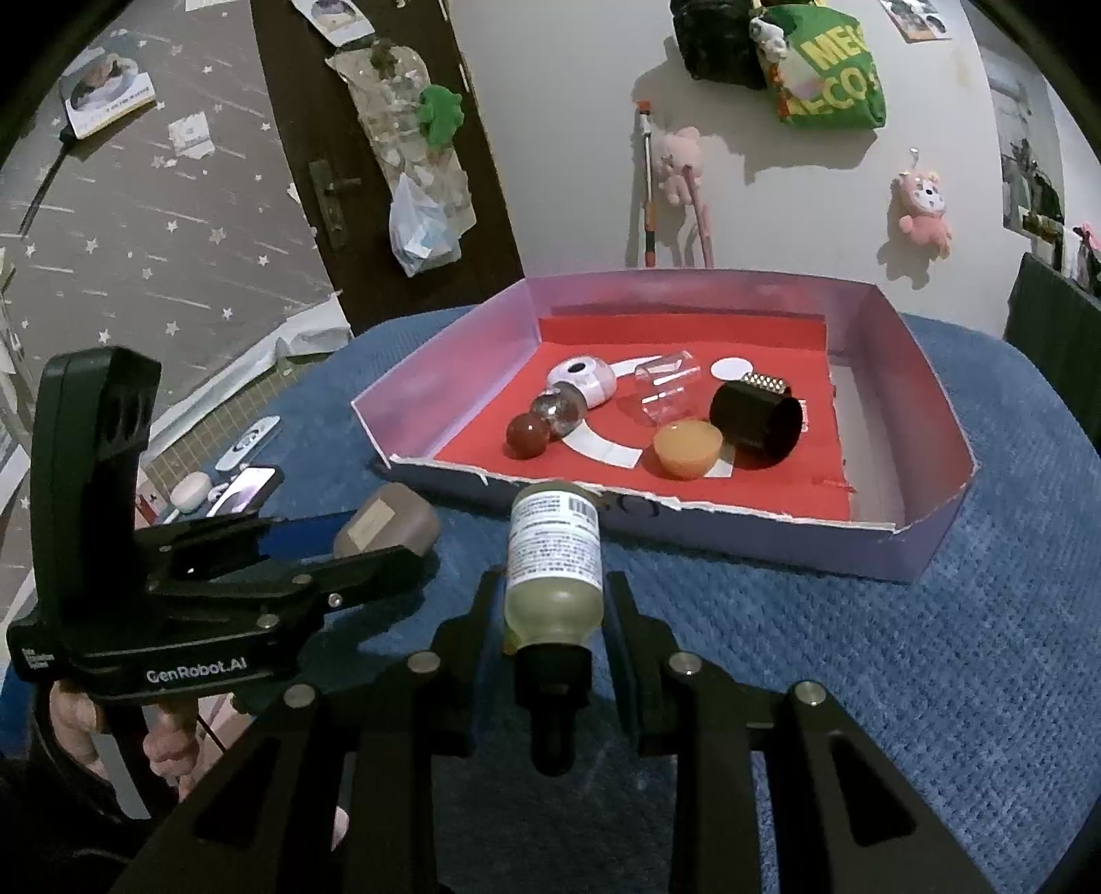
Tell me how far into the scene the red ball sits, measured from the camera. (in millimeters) 250 millimeters.
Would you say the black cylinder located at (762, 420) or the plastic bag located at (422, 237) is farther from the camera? The plastic bag.
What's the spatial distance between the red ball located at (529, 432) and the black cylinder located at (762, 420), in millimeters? 133 millimeters.
